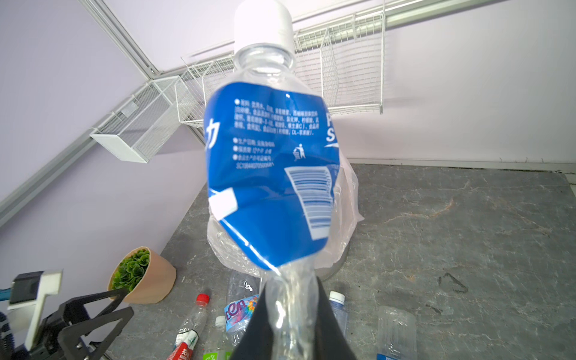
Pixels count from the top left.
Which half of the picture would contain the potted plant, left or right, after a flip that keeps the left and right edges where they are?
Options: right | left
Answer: left
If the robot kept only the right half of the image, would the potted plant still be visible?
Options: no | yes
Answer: no
